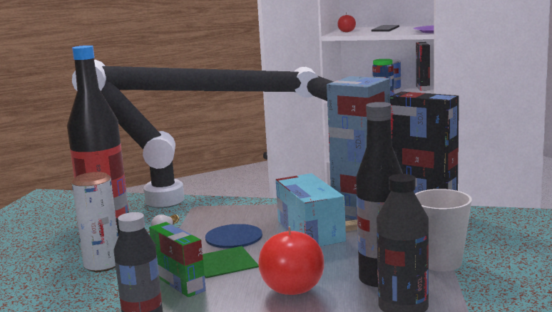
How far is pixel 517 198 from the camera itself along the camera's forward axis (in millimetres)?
2574

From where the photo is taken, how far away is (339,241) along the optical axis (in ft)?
3.495

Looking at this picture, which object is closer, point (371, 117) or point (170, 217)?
point (371, 117)

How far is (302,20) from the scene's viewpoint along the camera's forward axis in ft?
8.442

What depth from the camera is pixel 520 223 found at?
3.621 ft

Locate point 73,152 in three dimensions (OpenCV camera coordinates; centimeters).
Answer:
(-30.3, -0.5, 108.3)

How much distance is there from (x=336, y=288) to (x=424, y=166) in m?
0.297

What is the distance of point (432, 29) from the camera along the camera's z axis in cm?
267.4

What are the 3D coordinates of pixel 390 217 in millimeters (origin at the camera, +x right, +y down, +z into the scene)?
(130, 70, 823)

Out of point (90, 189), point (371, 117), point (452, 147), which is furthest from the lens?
point (452, 147)

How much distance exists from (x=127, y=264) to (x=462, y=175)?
1.864 metres

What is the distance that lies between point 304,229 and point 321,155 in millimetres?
1764

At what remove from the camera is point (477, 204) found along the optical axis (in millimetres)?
2555

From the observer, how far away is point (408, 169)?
1.146 metres

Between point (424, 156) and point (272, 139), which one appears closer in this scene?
point (424, 156)

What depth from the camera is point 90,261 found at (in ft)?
3.321

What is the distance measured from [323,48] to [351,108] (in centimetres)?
166.3
